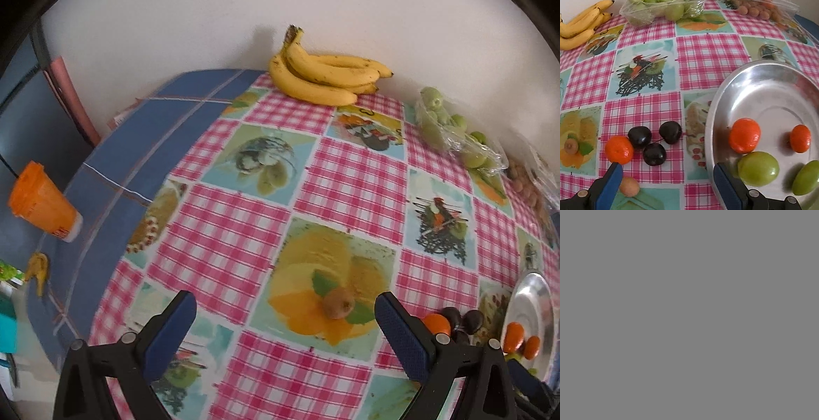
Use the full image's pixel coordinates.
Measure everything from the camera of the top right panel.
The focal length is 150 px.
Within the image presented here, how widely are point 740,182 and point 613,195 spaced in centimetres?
8.5

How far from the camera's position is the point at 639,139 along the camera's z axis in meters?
0.157

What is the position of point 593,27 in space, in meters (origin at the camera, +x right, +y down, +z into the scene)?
(-0.251, -0.231, 0.297)

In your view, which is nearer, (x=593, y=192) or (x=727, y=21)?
(x=593, y=192)

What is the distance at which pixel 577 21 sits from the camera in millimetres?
259

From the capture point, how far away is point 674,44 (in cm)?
24.8

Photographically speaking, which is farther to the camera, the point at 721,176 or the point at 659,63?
the point at 659,63

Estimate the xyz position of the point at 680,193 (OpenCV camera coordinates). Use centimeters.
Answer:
(-0.8, 10.2, 14.5)

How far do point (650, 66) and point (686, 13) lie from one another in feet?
0.484

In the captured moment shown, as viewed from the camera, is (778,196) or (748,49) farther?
(748,49)

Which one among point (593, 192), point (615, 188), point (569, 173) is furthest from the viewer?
point (569, 173)

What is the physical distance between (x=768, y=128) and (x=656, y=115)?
15.3 cm

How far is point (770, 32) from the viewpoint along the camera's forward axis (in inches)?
10.23

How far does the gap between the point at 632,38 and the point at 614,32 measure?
0.086 m

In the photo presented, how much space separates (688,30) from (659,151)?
0.762 ft

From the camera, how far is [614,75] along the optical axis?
0.750ft

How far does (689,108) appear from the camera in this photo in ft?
0.630

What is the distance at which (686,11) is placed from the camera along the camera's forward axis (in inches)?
10.06

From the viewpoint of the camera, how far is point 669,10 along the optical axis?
250mm

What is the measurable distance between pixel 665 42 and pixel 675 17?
0.252ft

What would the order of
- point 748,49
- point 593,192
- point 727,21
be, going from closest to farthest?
point 593,192 → point 748,49 → point 727,21

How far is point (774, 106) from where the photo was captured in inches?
7.37

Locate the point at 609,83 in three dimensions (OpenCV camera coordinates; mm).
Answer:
(-135, -41, 222)
